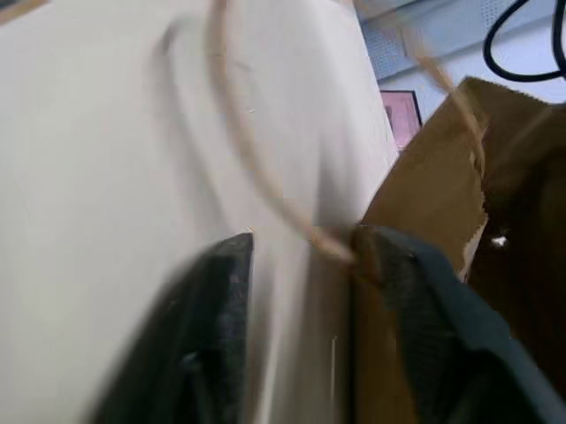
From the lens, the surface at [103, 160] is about 7.9 cm away.
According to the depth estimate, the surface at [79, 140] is 7.5 cm from the camera.
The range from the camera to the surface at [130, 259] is 7.6 cm.
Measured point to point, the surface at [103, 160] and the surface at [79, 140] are 0.6 cm apart.
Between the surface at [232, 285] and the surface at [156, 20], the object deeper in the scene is the surface at [156, 20].
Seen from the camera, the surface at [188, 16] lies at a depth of 11.5 cm.
